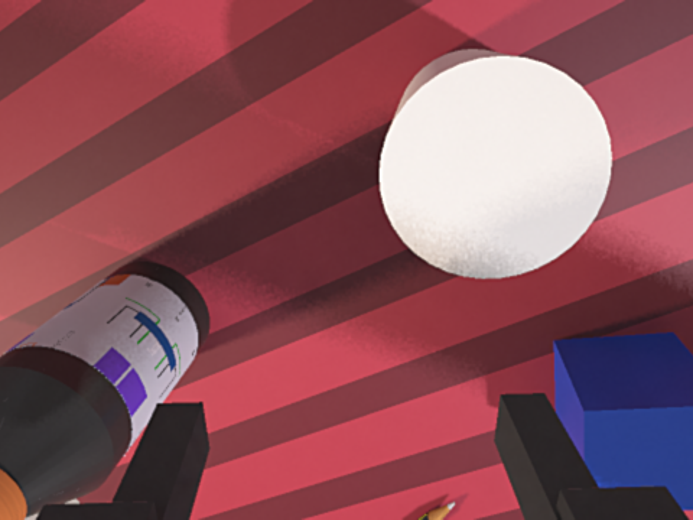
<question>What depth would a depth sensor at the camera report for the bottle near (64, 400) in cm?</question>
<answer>16.3 centimetres</answer>
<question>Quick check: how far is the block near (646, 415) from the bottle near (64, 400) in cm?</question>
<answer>19.3 centimetres</answer>
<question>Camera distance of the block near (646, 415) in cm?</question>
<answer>18.3 centimetres</answer>
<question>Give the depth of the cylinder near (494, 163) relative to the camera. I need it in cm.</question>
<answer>12.3 centimetres</answer>
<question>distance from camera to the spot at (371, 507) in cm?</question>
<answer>28.3 centimetres</answer>
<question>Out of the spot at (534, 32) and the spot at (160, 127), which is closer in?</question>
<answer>the spot at (534, 32)</answer>
